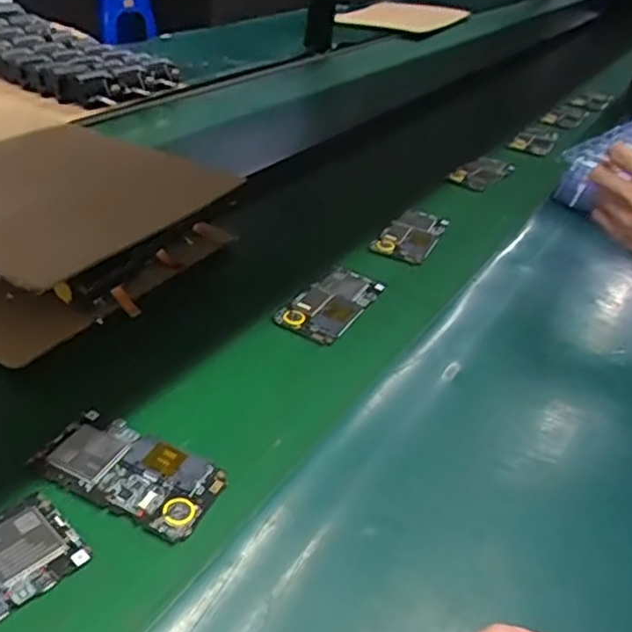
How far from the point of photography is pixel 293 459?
1.500 ft

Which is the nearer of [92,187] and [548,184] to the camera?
[92,187]

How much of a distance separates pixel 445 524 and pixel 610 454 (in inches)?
6.93

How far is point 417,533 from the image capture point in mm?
422

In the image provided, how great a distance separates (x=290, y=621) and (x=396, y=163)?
109.3 centimetres

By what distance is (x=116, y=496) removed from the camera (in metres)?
0.414

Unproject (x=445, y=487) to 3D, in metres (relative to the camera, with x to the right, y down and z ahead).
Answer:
(0.093, 0.124, 0.457)

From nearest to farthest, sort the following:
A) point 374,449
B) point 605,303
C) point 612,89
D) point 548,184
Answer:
point 374,449 → point 605,303 → point 548,184 → point 612,89

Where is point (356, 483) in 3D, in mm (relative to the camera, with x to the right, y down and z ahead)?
(28, 119, 446)

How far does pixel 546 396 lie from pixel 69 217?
1.941 ft

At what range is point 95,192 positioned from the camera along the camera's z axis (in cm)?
78.1

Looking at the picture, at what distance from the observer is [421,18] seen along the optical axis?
6.469 ft

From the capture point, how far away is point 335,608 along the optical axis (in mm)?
369

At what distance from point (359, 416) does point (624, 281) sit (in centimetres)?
41.7

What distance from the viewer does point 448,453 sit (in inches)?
18.83

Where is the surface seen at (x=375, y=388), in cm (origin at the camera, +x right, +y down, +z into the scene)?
(4.9, 6.0, 52.9)

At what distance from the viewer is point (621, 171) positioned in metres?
0.630

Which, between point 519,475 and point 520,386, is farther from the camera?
point 520,386

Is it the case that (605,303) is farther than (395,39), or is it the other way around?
(395,39)

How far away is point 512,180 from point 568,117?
0.413 m

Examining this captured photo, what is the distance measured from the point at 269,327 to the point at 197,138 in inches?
25.26

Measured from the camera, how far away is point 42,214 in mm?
784

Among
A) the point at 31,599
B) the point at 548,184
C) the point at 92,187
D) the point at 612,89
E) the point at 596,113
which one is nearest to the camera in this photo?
the point at 31,599
